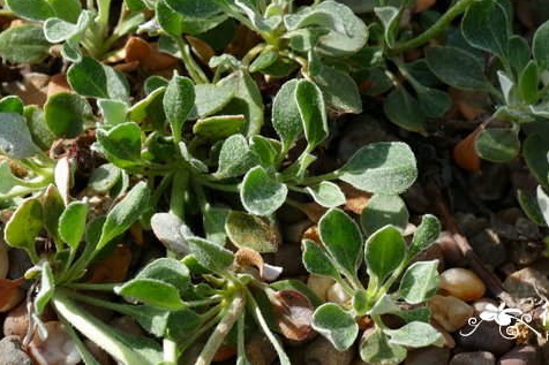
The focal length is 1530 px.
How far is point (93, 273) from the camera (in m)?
0.389
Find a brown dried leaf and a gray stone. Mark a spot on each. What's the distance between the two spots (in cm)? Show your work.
Brown dried leaf: at (292, 313), depth ≈ 37.6 cm
Gray stone: at (487, 339), depth ≈ 39.1 cm
Offset across the image ≈ 5.0 cm
Depth offset = 39.1 - 37.6 = 1.5 cm
Distance = √(offset across the image² + depth offset²) = √(5.0² + 1.5²) = 5.2 cm
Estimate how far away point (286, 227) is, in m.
0.407
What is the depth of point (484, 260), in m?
0.412
